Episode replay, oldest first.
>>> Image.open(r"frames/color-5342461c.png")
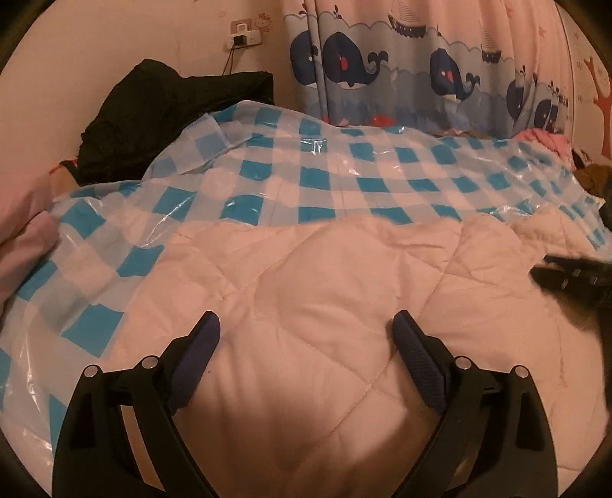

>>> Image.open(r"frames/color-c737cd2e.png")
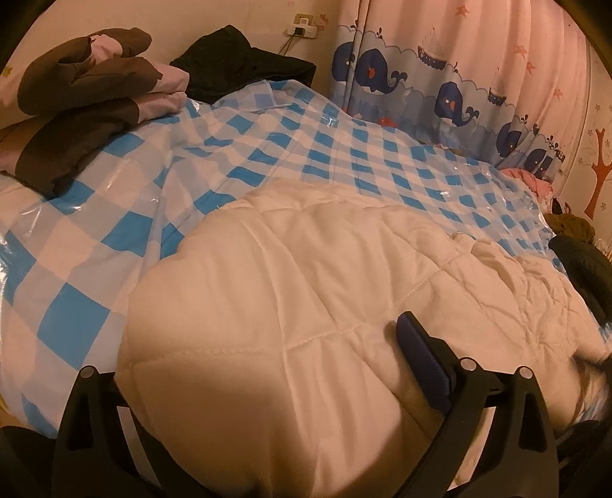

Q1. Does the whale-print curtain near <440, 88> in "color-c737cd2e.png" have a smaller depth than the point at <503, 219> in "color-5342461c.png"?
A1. no

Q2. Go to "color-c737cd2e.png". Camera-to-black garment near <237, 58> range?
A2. 57.5cm

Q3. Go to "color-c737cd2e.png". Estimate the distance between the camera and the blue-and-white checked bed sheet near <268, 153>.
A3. 48.0cm

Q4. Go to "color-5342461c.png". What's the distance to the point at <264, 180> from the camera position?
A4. 38.2cm

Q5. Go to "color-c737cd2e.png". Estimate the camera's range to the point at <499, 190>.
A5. 67.1cm

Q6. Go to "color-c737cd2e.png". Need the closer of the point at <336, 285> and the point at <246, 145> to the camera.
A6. the point at <336, 285>

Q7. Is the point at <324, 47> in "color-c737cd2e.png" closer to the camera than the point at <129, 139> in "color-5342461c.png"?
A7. no

